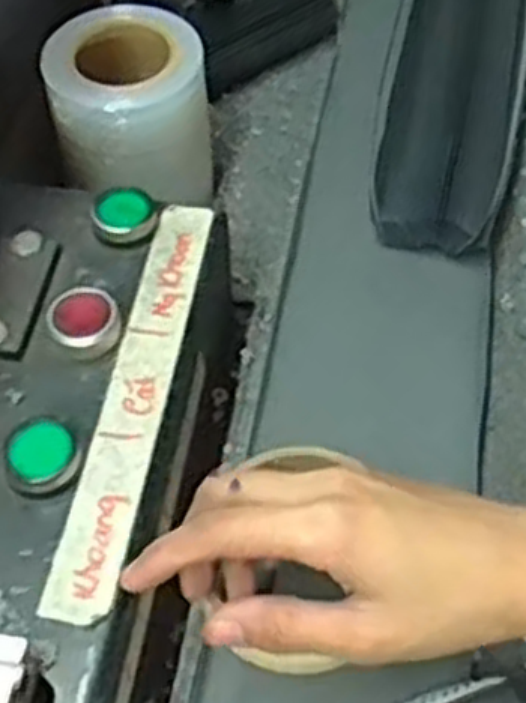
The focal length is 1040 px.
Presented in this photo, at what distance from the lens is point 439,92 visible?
0.592 meters

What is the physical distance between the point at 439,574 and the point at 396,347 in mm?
234

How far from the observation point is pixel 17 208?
48.4 cm

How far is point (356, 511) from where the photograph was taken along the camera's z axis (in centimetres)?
35.0

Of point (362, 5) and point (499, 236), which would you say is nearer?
point (499, 236)

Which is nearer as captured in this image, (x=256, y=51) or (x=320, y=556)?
(x=320, y=556)

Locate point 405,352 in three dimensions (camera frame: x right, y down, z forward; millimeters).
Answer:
(78, 0, 571)

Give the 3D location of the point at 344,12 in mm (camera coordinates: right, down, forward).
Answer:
(55, -228, 674)

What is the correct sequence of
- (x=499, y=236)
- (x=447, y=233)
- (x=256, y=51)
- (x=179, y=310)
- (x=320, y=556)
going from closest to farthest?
1. (x=320, y=556)
2. (x=179, y=310)
3. (x=447, y=233)
4. (x=499, y=236)
5. (x=256, y=51)

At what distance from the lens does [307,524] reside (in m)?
0.351

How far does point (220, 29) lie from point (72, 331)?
0.286m

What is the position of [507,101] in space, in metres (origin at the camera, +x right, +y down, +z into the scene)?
(0.146, -0.149, 0.597)

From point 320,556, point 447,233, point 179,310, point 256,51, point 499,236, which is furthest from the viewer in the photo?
point 256,51

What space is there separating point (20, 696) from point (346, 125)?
0.361m

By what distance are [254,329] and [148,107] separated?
12.6 cm

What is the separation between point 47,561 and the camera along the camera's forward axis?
385mm

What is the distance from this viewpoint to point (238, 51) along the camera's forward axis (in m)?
0.639

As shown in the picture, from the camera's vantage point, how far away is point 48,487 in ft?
1.305

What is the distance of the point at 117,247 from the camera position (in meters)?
0.468

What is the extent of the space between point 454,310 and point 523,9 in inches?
9.67

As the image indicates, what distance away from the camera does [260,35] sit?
650 mm

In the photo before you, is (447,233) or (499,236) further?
(499,236)

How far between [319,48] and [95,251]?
0.908 feet
